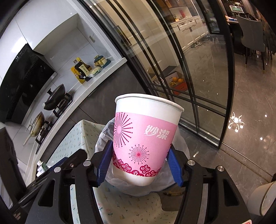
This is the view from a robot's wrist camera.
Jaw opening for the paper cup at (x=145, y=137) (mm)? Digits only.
59
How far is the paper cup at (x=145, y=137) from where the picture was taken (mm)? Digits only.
91
